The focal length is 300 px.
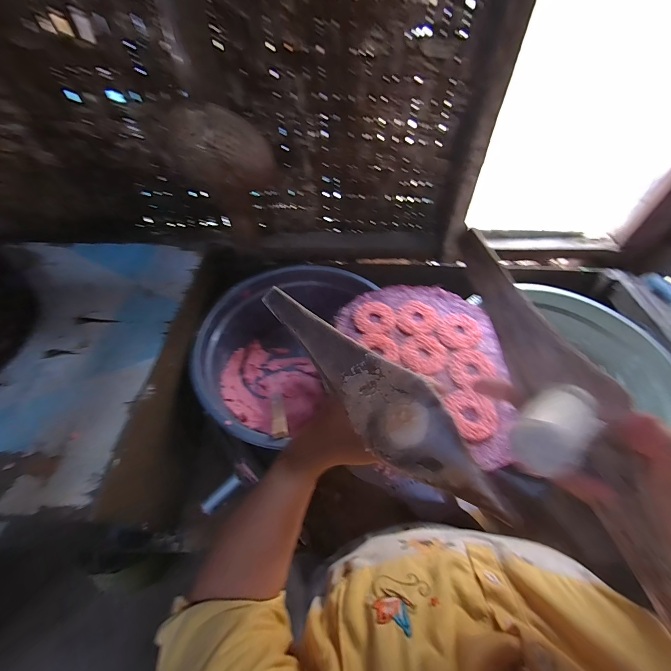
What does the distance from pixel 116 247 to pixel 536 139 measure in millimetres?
1431

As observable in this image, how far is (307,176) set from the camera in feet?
2.46

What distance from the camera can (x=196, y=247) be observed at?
26.15 inches

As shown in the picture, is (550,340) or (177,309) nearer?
(550,340)

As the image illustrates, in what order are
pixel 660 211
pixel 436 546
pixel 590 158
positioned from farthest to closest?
1. pixel 590 158
2. pixel 660 211
3. pixel 436 546

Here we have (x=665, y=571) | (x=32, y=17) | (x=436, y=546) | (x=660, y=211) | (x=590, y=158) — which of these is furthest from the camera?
(x=590, y=158)

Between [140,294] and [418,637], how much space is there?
0.63 m

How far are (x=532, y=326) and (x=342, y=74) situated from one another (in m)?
0.64

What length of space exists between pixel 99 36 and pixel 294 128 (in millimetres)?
361

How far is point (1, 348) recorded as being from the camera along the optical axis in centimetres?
45.4

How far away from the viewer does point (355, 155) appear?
709 mm

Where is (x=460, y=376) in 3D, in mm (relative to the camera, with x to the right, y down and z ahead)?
(218, 71, 522)

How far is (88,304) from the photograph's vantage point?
55.0cm

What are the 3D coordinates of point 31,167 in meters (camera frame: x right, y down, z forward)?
(-0.725, -0.401, 0.715)

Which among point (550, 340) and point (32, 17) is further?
point (32, 17)

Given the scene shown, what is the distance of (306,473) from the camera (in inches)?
10.26

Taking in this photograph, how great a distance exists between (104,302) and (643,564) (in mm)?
759

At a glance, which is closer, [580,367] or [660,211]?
[580,367]

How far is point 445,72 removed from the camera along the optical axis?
575 millimetres

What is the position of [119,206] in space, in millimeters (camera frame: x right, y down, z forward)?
(-576, -343, 798)

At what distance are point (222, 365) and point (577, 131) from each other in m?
1.34

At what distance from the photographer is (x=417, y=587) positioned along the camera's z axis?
0.25m

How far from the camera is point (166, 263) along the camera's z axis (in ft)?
2.04
